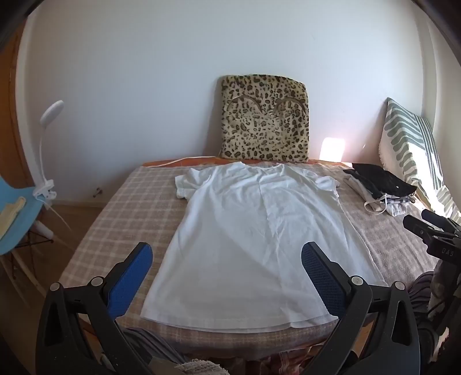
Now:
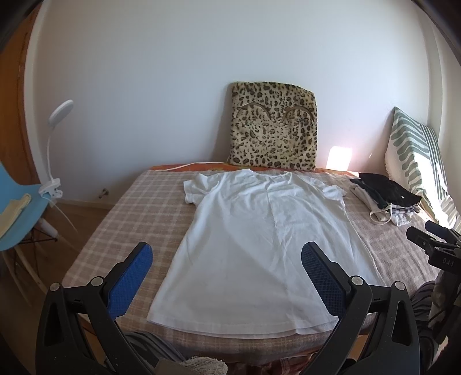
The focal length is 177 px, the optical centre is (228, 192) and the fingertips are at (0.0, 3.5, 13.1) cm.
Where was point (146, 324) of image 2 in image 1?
[140, 321]
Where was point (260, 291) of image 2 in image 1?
[253, 284]
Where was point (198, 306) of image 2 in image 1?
[191, 301]
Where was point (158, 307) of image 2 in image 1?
[151, 303]
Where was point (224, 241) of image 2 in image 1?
[216, 235]
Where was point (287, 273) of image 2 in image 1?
[281, 266]
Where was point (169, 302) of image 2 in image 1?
[162, 298]
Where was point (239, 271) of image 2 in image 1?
[232, 264]
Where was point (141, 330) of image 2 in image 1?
[135, 326]
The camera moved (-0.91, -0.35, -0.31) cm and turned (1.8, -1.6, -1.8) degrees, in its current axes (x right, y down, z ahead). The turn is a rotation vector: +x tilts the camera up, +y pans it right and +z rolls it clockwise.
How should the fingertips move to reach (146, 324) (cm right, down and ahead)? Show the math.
In image 1: (140, 321)
Lens distortion: too large to triangulate
Depth: about 19.1 cm
Right of the camera: about -12.4 cm
Down from the camera: about 20.0 cm
From the fingertips = (right, down, depth) - fingertips = (-12.4, 20.0, 19.1) - (0.0, 3.5, 13.1) = (-12.4, 16.5, 6.0) cm
Would closing now pinch that exact spot? no
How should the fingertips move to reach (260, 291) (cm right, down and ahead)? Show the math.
In image 1: (253, 284)
Lens distortion: too large to triangulate
Depth: about 24.2 cm
Right of the camera: about 5.1 cm
Down from the camera: about 15.4 cm
From the fingertips = (right, down, depth) - fingertips = (5.1, 15.4, 24.2) - (0.0, 3.5, 13.1) = (5.1, 11.9, 11.1) cm
Would closing now pinch that exact spot? no
